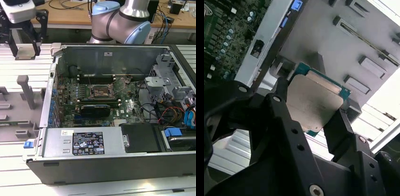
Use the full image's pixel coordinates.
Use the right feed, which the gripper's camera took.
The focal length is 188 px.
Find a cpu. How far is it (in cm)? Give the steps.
Pixel: (314, 104)
Edge pixels: (288, 87), (333, 114)
Size in pixels = sqrt((333 - 288)^2 + (114 - 87)^2) = 52 px
Physical size: about 4.1 cm
Distance from the camera = focal length * physical size / size in pixels = 188 * 4.1 / 52 = 14.8 cm
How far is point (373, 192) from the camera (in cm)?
7.5
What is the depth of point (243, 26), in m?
0.330
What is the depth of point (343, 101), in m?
0.140
